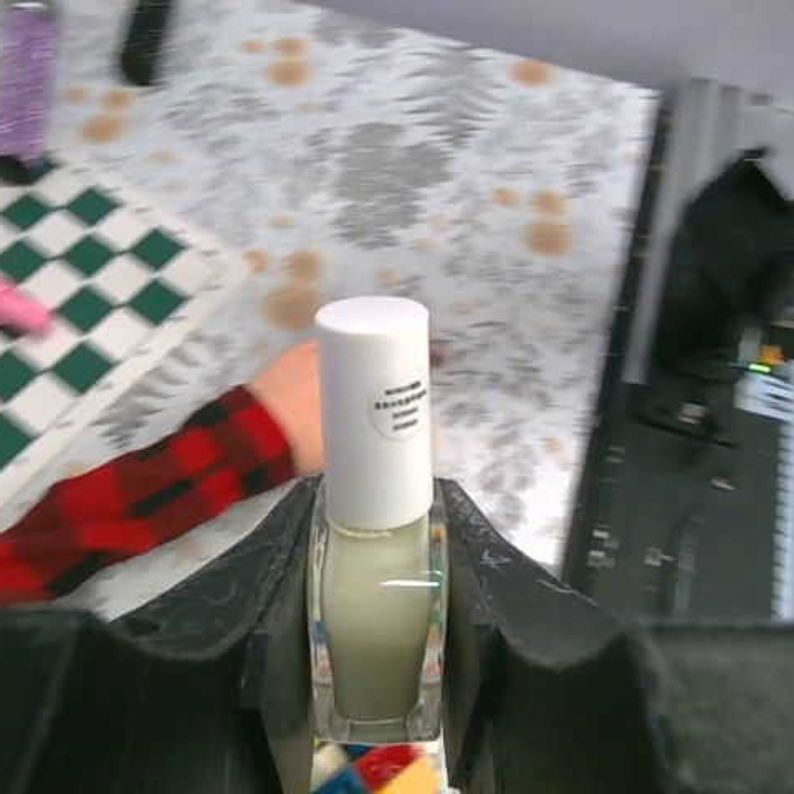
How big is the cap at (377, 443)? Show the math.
Physical size ≈ 3.3 cm
Opposite edges: (371, 296), (381, 527)
Size in pixels = √((381 - 371)² + (527 - 296)²) = 231 px
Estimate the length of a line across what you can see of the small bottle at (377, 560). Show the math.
Physical size ≈ 6.7 cm
Opposite edges: (377, 296), (377, 743)
Size in pixels = 743 - 296 = 447 px
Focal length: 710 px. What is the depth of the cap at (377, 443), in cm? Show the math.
Distance from the camera = focal length × physical size / size in pixels = 710 × 3.3 / 231 = 10.1 cm
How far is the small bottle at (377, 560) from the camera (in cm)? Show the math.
Distance from the camera = focal length × physical size / size in pixels = 710 × 6.7 / 447 = 10.6 cm
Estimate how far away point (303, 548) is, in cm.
10.8
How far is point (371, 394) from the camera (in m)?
0.10
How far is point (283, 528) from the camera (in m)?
0.11
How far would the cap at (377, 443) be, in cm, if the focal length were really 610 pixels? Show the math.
Distance from the camera = focal length × physical size / size in pixels = 610 × 3.3 / 231 = 8.7 cm
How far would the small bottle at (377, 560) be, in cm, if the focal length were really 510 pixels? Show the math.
Distance from the camera = focal length × physical size / size in pixels = 510 × 6.7 / 447 = 7.6 cm
